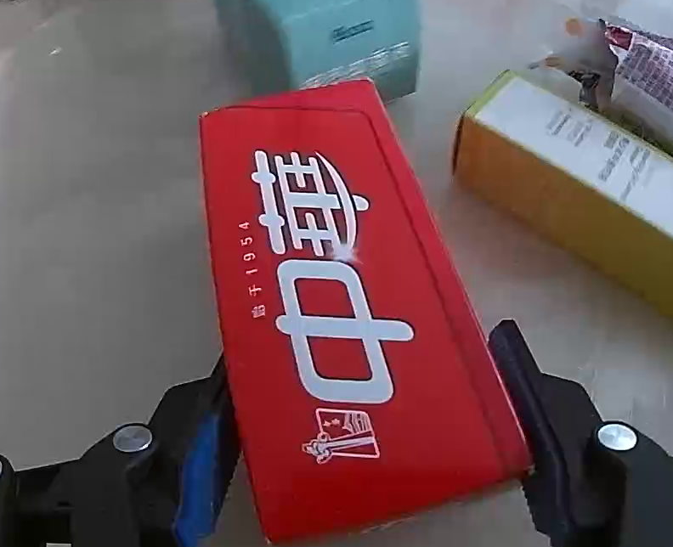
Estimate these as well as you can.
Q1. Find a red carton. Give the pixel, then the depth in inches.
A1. 349,292, 3.7 inches

